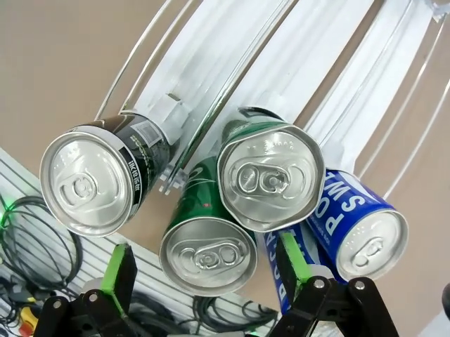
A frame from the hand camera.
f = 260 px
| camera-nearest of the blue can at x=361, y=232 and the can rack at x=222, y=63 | blue can |
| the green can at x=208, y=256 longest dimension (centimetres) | 6.1 |
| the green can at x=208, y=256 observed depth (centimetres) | 12.4 |
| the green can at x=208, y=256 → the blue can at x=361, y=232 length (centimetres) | 8.4 |
